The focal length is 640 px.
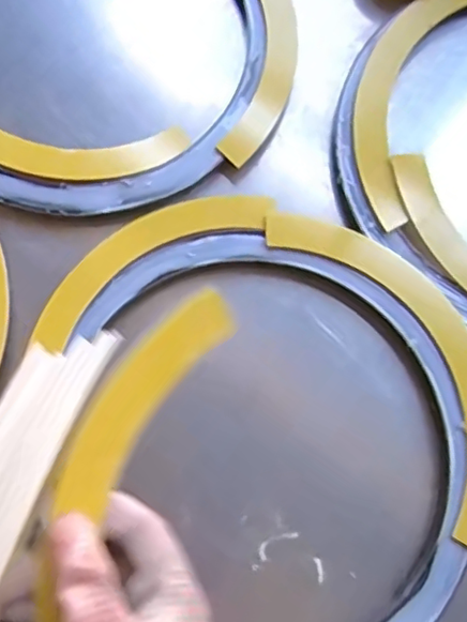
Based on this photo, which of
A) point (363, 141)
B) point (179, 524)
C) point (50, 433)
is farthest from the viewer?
point (363, 141)

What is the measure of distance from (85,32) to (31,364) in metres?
0.395

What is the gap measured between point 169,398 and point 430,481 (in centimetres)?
20.4

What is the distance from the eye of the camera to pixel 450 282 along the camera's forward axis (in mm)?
520

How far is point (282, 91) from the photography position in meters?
0.556

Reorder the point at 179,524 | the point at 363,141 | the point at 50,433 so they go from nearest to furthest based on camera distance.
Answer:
the point at 50,433 → the point at 179,524 → the point at 363,141

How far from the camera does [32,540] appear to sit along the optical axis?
316 mm

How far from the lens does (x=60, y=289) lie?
50.0cm

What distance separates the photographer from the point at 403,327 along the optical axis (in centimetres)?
51.2

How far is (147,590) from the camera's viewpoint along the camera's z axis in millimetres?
295

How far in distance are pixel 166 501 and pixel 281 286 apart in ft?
0.625

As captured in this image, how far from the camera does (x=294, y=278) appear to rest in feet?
1.731

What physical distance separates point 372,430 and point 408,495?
2.04 inches

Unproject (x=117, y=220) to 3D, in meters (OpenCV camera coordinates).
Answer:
(-0.097, -0.076, 0.523)

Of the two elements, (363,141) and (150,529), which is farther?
(363,141)

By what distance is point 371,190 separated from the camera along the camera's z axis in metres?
0.535

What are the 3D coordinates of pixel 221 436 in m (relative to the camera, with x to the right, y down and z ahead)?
(-0.010, 0.097, 0.504)

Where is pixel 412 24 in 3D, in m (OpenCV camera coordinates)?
(0.155, -0.249, 0.554)

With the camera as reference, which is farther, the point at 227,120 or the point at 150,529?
the point at 227,120

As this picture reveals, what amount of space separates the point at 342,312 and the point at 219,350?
0.340ft

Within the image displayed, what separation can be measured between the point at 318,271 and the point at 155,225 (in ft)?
0.449

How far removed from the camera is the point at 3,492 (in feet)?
0.912
